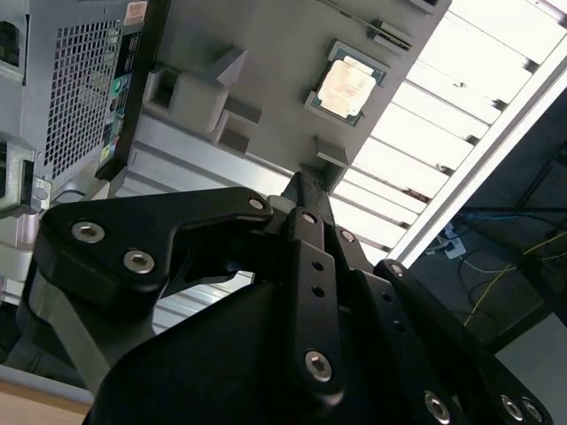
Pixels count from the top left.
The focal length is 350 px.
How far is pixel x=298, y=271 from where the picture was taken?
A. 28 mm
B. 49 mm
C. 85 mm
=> C. 85 mm
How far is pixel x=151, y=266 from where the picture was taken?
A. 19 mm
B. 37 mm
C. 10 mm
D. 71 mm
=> D. 71 mm
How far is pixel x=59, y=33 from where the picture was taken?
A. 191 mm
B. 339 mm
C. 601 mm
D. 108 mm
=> A. 191 mm
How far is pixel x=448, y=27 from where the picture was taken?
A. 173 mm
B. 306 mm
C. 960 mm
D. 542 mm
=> B. 306 mm
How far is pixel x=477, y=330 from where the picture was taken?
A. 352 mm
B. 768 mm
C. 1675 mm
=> C. 1675 mm
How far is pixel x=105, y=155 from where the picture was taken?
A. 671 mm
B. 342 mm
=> B. 342 mm
